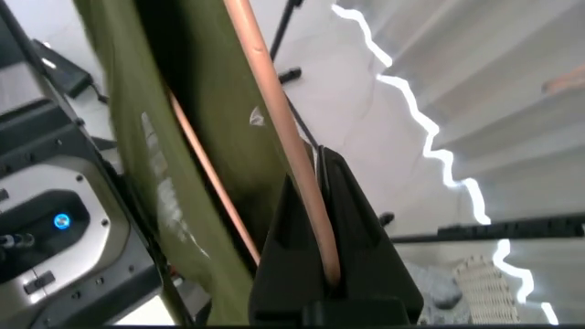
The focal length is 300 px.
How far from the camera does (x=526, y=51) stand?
953 mm

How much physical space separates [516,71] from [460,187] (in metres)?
0.55

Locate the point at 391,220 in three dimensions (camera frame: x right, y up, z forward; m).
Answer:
(0.410, -0.229, 1.175)

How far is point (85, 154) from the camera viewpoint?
360 mm

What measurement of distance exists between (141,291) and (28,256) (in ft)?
0.41

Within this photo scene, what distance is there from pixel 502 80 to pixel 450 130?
0.960 feet

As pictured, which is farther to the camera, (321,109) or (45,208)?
(321,109)

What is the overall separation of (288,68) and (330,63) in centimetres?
21.0

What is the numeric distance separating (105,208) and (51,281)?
89 millimetres

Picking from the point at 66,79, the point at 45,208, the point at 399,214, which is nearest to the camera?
the point at 45,208

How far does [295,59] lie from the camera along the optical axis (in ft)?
4.31

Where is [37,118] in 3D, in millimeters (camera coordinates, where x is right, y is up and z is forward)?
(-297, 53, 346)

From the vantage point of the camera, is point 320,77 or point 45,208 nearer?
point 45,208

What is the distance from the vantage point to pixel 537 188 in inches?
43.49

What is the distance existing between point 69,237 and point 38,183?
7.0cm

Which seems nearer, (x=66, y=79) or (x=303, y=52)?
(x=66, y=79)

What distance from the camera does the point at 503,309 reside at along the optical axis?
0.76 meters

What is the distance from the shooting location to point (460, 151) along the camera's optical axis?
1286 millimetres

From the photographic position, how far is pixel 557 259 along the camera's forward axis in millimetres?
1141

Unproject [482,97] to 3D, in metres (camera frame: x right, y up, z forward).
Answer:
(0.753, 0.256, 1.138)

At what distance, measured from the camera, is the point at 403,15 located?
1.28 meters

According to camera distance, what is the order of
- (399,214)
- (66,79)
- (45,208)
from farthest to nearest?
1. (399,214)
2. (66,79)
3. (45,208)

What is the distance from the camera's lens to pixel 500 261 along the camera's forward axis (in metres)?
1.30
